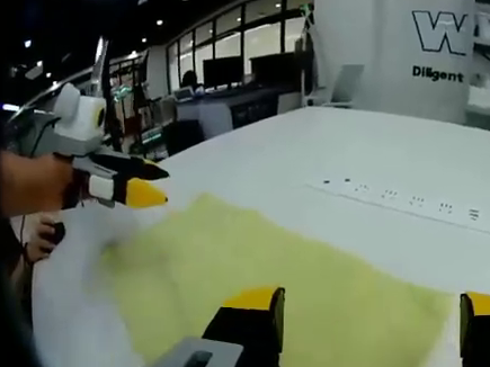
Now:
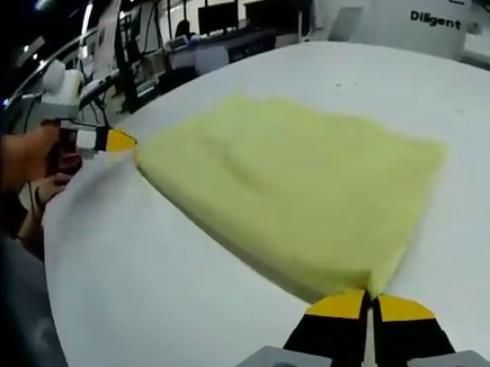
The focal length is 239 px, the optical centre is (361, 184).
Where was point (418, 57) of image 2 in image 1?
[421, 126]
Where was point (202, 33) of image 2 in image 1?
[207, 86]
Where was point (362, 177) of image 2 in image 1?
out of view
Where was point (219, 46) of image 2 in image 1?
[221, 103]
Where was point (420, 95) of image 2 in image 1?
[424, 189]
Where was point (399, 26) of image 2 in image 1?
[401, 83]
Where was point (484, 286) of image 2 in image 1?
out of view
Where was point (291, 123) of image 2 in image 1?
[257, 254]
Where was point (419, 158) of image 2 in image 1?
[415, 322]
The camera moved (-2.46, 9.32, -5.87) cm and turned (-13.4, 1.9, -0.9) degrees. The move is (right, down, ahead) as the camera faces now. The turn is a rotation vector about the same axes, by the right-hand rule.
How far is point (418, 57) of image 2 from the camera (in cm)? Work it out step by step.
Match in image 1: (421, 126)
Lens distortion: too large to triangulate
Estimated depth: about 72.8 cm
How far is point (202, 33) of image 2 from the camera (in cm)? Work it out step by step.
Match in image 1: (207, 86)
Lens distortion: too large to triangulate
Estimated depth: about 178.5 cm
